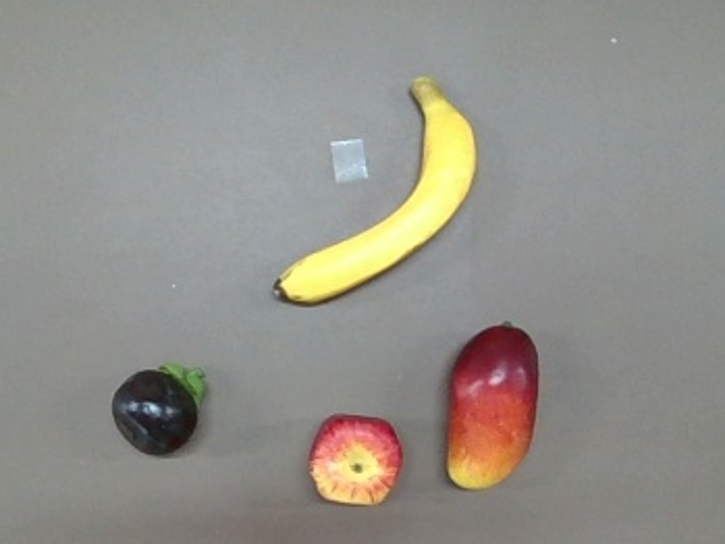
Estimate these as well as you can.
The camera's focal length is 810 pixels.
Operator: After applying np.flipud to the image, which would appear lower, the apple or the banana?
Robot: the banana
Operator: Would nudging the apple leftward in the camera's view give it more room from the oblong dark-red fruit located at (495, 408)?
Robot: yes
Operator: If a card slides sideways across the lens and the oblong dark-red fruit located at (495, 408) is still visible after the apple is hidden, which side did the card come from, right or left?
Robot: left
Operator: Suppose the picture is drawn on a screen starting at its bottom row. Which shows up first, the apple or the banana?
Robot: the apple
